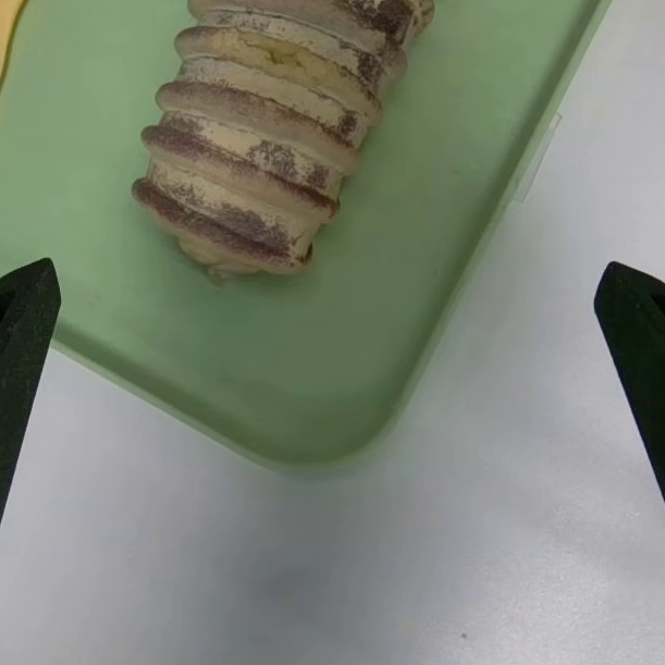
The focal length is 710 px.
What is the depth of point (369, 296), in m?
0.23
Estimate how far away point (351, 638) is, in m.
0.22
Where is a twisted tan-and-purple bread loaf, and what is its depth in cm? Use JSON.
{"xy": [313, 9], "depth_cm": 19.3}
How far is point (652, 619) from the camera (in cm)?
20.3
